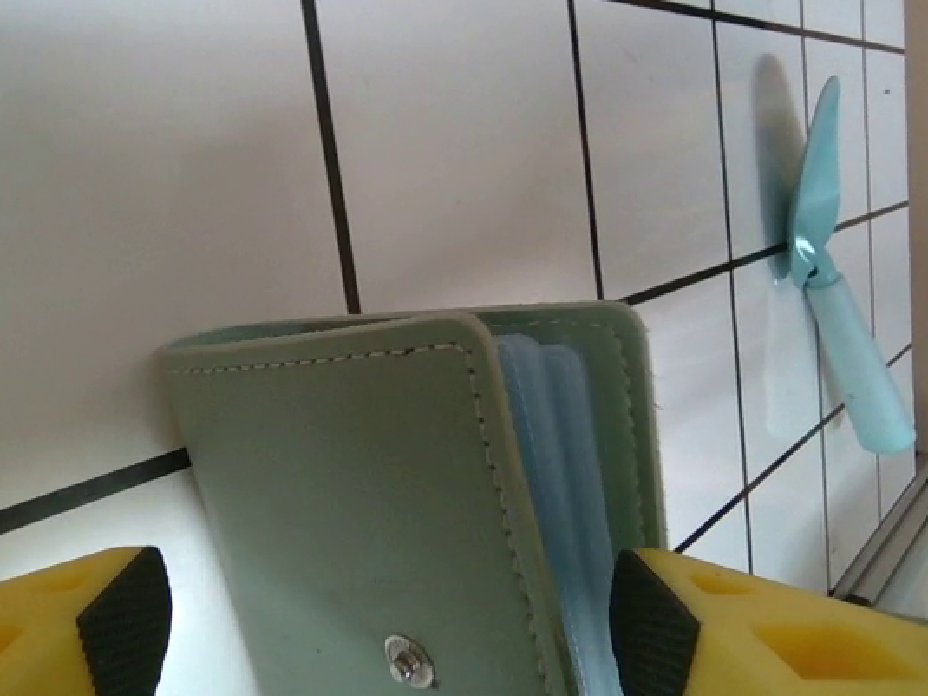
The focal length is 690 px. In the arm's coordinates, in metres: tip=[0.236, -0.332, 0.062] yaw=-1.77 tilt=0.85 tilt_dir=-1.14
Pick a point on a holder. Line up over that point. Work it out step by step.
Holder: at (401, 500)
Going straight down, the gripper lands at: (350, 564)
Error right in the image ≈ 0.001 m
Error up in the image ≈ 0.011 m
Image right, in the arm's axes = (cos(yaw), sin(yaw)) = (cos(-1.77), sin(-1.77)) = (-0.198, -0.980)
Image up, in the arm's axes = (-sin(yaw), cos(yaw)) = (0.980, -0.198)
Move = error right × image right + error up × image up = 0.001 × (-0.198, -0.980) + 0.011 × (0.980, -0.198) = (0.011, -0.003) m
Target = tip + move = (0.236, -0.332) + (0.011, -0.003) = (0.247, -0.335) m
Distance to move = √(0.011² + (-0.003)²) = 0.011 m
Lined up to begin with (within 0.02 m)? 0.011 < 0.02, so yes
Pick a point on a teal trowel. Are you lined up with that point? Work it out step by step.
Teal trowel: at (843, 318)
Going straight down, the gripper lands at: (350, 564)
Error right in the image ≈ 0.328 m
Error up in the image ≈ 0.039 m
Image right, in the arm's axes = (cos(yaw), sin(yaw)) = (cos(-1.77), sin(-1.77)) = (-0.198, -0.980)
Image up, in the arm's axes = (-sin(yaw), cos(yaw)) = (0.980, -0.198)
Move = error right × image right + error up × image up = 0.328 × (-0.198, -0.980) + 0.039 × (0.980, -0.198) = (-0.027, -0.329) m
Target = tip + move = (0.236, -0.332) + (-0.027, -0.329) = (0.209, -0.661) m
Distance to move = √((-0.027)² + (-0.329)²) = 0.330 m
Lined up (within 0.02 m)? 0.330 ≥ 0.02, so no
